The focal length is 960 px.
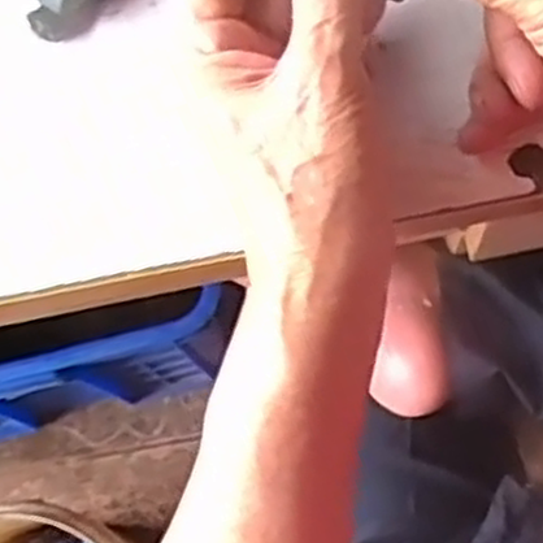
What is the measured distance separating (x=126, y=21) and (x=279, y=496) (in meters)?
0.211

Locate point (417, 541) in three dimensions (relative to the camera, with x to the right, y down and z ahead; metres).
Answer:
(0.079, 0.146, 0.517)

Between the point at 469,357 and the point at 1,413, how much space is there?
0.670 metres

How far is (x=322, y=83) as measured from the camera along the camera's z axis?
0.303 m

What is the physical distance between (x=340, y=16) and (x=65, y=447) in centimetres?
90.4

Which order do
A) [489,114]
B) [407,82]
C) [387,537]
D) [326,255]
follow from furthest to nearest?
[387,537] > [407,82] > [489,114] > [326,255]

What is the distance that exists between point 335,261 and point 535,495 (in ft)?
0.794

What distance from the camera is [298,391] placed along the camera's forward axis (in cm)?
31.5

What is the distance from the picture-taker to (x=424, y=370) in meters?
0.543

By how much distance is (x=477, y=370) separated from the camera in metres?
0.536

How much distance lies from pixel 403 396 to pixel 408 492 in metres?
0.054

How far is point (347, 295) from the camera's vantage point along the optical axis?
12.45 inches

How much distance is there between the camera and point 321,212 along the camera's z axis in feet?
1.007

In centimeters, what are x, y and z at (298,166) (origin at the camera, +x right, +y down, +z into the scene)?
(0.9, -3.3, 30.6)

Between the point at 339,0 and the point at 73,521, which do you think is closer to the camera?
the point at 339,0

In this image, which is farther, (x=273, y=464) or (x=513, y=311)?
(x=513, y=311)

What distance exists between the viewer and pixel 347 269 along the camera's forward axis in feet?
1.030

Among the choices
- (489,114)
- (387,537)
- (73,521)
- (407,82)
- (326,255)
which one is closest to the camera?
(326,255)

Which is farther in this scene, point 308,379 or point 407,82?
point 407,82

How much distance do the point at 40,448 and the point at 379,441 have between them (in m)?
0.668

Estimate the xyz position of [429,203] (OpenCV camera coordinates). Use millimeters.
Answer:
(62, -27, 375)

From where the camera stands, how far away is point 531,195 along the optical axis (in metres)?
0.381

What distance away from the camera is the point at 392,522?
52.4 cm
